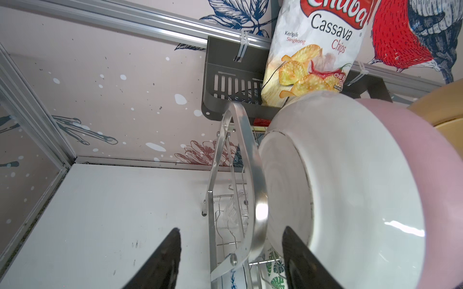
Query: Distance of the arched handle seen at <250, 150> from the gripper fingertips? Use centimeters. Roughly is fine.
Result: 7 cm
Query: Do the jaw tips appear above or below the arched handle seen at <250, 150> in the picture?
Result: below
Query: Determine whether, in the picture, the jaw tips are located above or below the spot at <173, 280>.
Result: above
